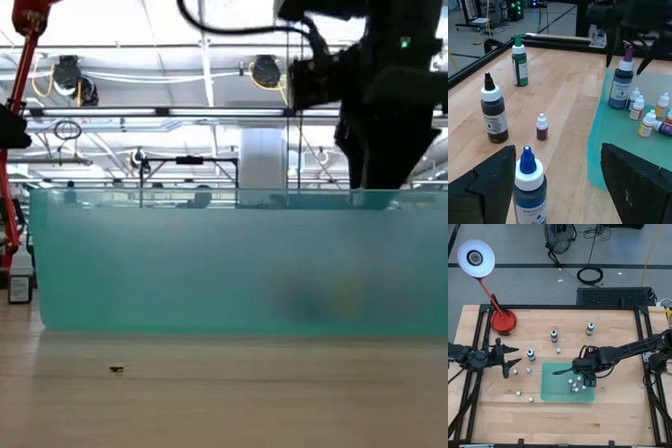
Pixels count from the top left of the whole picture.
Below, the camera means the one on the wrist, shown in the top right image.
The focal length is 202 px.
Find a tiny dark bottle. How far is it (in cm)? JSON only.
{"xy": [541, 126], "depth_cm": 34.1}
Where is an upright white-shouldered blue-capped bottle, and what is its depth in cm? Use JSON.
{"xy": [528, 184], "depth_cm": 18.0}
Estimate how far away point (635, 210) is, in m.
0.075
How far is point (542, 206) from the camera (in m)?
0.198
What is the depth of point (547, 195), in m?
0.270
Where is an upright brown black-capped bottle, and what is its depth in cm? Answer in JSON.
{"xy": [493, 112], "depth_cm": 31.5}
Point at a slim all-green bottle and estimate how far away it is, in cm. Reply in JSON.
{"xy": [519, 61], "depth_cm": 46.6}
